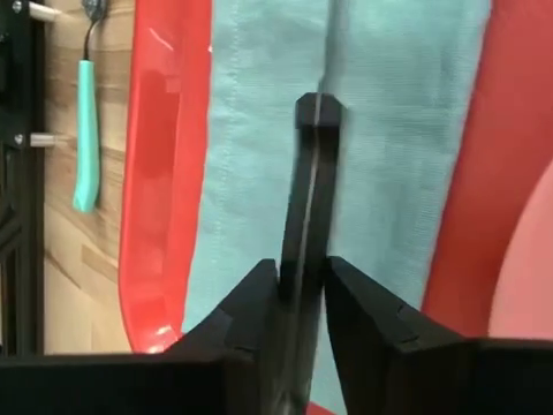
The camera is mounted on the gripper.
From the viewpoint of this photo, the thin dark utensil at (312, 196) is 9.6 cm away.
The 3D distance between the point at (158, 372) and the thin dark utensil at (312, 196) comes to 6.7 cm.
The camera is separated from the point at (451, 17) by 11.3 cm.
From the point at (82, 47) to the point at (203, 214) it is 18.9 cm.
The depth of the point at (336, 197) is 14.6 cm.
